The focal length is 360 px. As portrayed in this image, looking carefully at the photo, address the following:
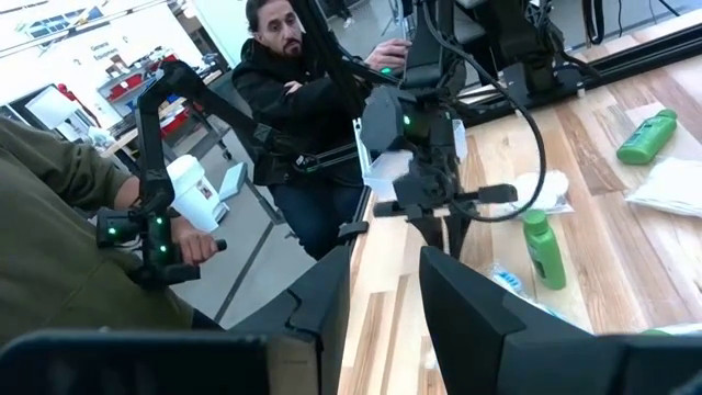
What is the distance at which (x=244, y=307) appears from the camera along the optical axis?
210.7 cm

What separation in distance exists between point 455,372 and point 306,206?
4.138 feet

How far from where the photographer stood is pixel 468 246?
0.504 meters

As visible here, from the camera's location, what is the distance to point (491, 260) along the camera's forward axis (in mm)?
467

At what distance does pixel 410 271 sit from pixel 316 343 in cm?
47.9

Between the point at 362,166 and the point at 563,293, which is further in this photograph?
the point at 362,166

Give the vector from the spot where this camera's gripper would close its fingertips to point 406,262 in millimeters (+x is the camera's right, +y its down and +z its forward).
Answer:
(72, 77, 431)

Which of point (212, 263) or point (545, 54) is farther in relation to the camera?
point (212, 263)

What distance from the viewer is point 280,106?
4.437ft

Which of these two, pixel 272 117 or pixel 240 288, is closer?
pixel 272 117

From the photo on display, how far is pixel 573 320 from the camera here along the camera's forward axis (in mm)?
362

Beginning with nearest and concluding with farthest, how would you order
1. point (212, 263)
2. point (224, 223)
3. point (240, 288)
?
point (240, 288) < point (212, 263) < point (224, 223)

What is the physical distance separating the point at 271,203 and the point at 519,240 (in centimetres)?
136.7

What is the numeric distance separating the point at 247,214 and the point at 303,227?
1942mm

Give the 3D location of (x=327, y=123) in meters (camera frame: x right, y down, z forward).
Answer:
(-0.095, -0.295, 1.389)

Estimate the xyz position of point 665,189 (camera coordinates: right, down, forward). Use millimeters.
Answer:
(352, -11, 397)

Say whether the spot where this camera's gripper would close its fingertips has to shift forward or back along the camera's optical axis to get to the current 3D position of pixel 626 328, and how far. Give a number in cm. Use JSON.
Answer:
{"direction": "forward", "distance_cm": 22.5}

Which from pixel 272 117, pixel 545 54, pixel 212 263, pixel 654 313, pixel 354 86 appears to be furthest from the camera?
pixel 212 263

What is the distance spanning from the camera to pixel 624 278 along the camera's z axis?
0.370 metres

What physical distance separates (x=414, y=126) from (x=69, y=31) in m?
5.344

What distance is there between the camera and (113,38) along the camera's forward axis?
4421 millimetres

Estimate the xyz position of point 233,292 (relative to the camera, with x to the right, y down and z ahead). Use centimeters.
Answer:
(-76.3, 59.7, 228.5)

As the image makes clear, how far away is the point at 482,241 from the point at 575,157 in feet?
0.669

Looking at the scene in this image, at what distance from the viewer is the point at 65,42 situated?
13.415ft

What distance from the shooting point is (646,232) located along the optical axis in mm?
396

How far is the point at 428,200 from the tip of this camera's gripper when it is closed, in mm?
321

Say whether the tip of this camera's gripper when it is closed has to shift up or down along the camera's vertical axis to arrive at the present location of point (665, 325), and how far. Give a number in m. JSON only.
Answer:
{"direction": "down", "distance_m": 0.096}
